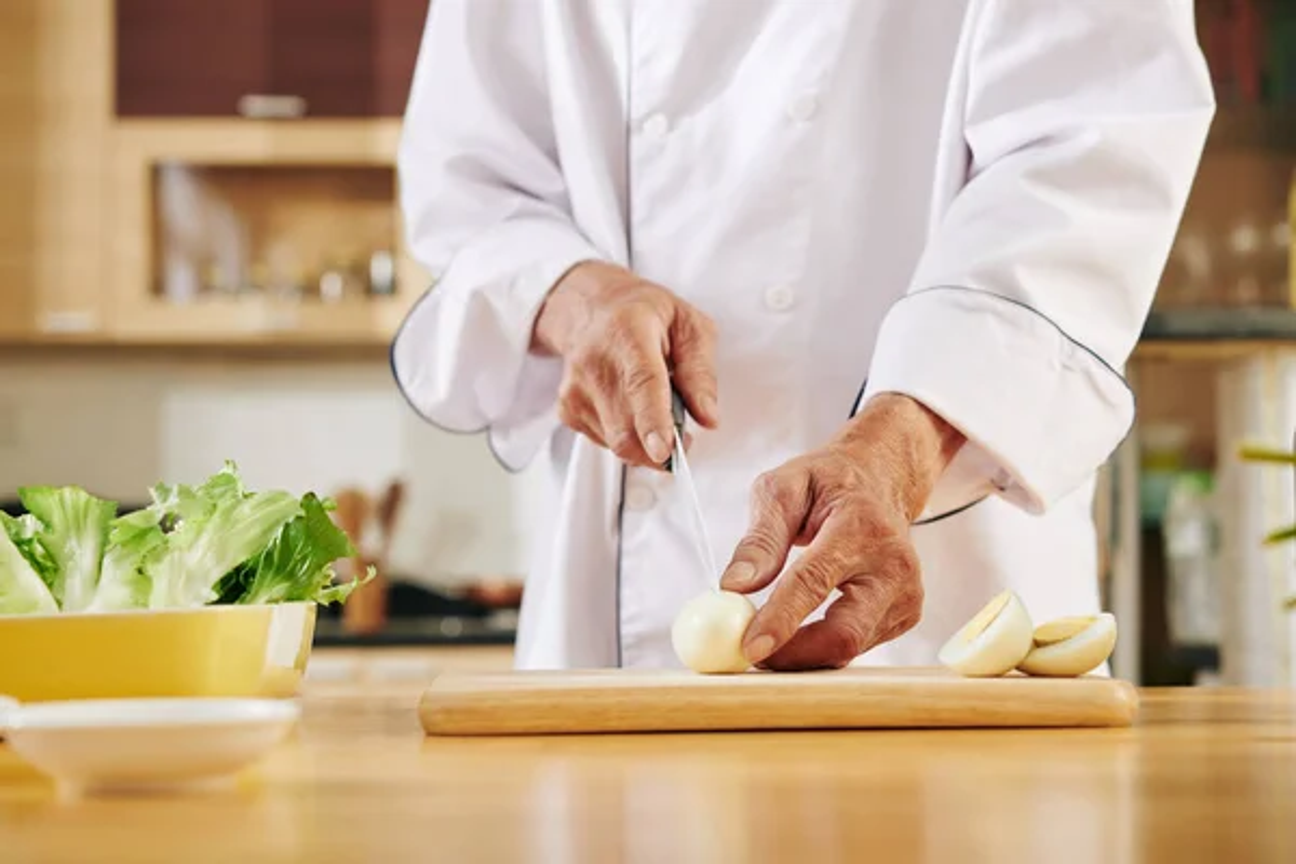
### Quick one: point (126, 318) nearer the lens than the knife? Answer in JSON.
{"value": false}

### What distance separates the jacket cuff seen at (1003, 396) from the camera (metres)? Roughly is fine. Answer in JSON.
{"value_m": 1.6}

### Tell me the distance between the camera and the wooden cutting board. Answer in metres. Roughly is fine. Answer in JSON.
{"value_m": 1.3}

